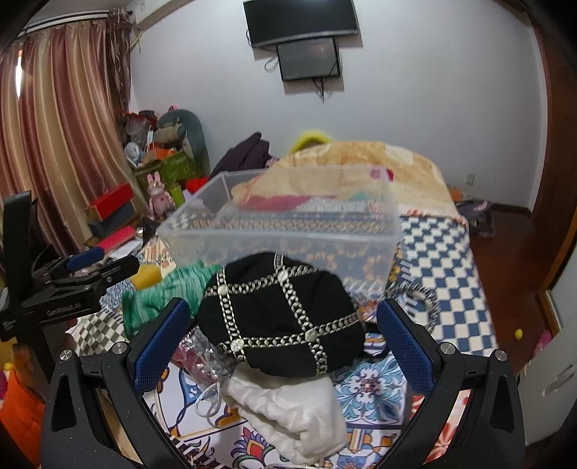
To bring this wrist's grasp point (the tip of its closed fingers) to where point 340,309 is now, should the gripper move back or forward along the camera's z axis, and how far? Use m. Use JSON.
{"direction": "forward", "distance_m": 0.020}

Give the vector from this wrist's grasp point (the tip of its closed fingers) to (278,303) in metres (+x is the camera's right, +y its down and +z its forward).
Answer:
(-0.003, 0.008, 0.020)

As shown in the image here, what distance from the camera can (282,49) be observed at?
107.8 cm

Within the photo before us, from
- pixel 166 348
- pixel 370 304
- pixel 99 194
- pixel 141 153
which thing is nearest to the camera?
pixel 166 348

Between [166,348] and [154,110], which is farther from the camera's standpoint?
[154,110]

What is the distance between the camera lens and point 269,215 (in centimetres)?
36.1

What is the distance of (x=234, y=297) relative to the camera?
6.19 inches

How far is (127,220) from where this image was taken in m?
1.02

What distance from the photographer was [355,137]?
140.4 centimetres

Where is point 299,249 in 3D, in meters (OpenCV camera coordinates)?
(0.015, 0.009, 0.191)

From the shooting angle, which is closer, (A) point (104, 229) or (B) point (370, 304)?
(B) point (370, 304)

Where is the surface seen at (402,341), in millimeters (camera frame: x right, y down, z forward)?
(52, 45, 79)

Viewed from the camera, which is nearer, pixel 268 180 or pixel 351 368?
pixel 351 368

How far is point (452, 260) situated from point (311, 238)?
185 mm

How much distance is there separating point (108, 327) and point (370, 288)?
33.1 centimetres

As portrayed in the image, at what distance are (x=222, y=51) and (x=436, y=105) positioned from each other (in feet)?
5.27

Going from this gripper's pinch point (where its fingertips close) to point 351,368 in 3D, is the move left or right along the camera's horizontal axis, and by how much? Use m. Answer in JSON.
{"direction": "right", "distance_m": 0.054}

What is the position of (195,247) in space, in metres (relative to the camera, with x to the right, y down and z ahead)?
(-0.094, 0.009, 0.231)

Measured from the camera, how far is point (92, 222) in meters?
0.86

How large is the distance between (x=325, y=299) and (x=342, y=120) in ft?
5.04

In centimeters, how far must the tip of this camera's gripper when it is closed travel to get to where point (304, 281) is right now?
3.2

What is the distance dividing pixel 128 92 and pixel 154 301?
2.39m

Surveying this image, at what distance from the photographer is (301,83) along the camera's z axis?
1264mm

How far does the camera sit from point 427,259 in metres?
0.22

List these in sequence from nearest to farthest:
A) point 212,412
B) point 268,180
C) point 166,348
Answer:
point 166,348
point 212,412
point 268,180

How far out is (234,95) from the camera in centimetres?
142.1
